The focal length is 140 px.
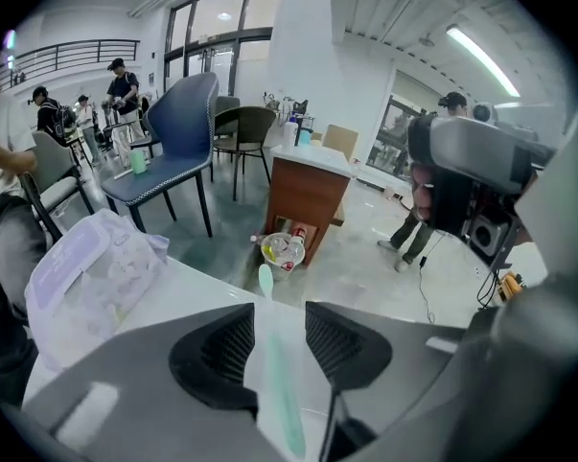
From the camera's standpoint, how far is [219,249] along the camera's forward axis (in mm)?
746

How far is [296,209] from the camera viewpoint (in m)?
0.85

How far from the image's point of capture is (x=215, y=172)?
4.762ft

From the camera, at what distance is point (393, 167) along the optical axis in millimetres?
2779

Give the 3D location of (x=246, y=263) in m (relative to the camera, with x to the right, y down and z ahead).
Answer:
(-0.228, 0.175, 0.751)

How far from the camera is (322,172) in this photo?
2.165 feet

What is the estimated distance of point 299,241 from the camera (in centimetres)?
85.9

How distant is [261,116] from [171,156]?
631 mm

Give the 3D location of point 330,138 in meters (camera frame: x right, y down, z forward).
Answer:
(0.843, -1.852, 2.577)

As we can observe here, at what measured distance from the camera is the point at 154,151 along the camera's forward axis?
3.745ft

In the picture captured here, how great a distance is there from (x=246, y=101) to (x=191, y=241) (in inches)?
143.89

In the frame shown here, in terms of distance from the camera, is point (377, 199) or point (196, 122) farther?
point (377, 199)

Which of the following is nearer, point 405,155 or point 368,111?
point 368,111

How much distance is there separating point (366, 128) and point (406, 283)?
2819 millimetres

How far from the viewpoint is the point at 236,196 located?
3.867 ft

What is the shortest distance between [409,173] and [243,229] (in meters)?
3.87

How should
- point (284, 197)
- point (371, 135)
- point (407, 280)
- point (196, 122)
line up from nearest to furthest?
1. point (196, 122)
2. point (284, 197)
3. point (407, 280)
4. point (371, 135)

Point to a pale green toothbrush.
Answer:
(276, 373)
